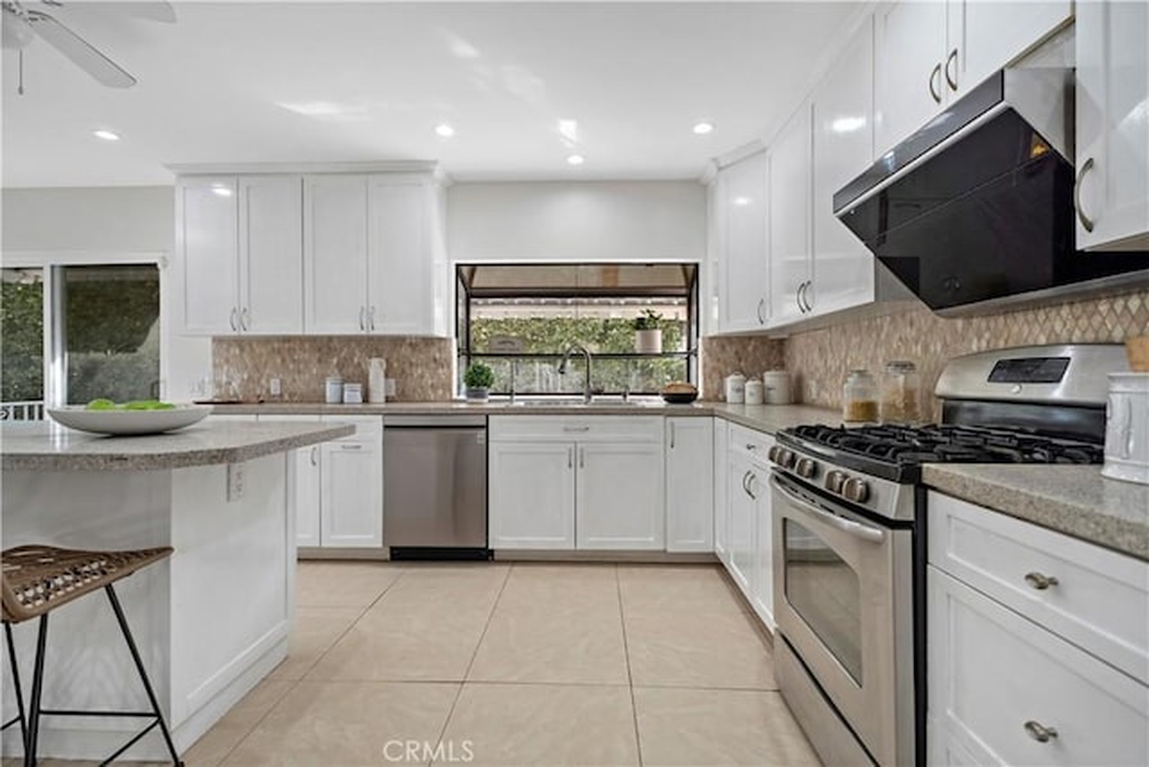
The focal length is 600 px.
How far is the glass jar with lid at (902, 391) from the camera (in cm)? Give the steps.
Endpoints: (900, 359), (899, 423)
Actual size ≈ 24.9 cm
Apparent size = √((900 - 899)² + (423 - 359)²) = 64 px
Depth = focal length × actual size / apparent size = 600 × 24.9 / 64 = 233.4 cm
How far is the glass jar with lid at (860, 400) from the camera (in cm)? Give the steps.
Endpoints: (859, 369), (861, 424)
Actual size ≈ 22.5 cm
Apparent size = √((861 - 859)² + (424 - 369)²) = 55 px
Depth = focal length × actual size / apparent size = 600 × 22.5 / 55 = 245.5 cm
